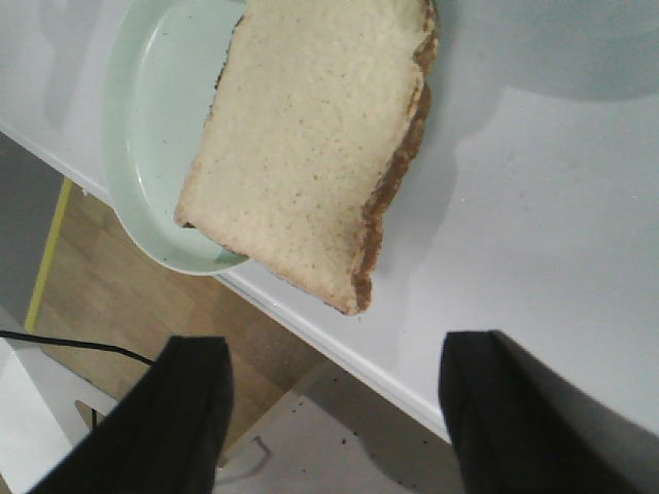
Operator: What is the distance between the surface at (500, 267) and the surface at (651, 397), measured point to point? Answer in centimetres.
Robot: 6.7
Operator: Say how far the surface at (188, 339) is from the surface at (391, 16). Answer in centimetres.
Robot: 14.7
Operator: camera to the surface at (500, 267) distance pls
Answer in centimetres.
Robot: 20.8
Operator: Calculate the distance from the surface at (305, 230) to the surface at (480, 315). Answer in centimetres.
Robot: 8.1
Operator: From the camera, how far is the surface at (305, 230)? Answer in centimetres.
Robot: 21.1
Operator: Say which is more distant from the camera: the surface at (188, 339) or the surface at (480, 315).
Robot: surface at (480, 315)
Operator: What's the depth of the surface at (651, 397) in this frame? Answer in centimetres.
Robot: 17.7
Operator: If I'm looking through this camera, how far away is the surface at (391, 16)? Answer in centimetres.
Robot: 19.4
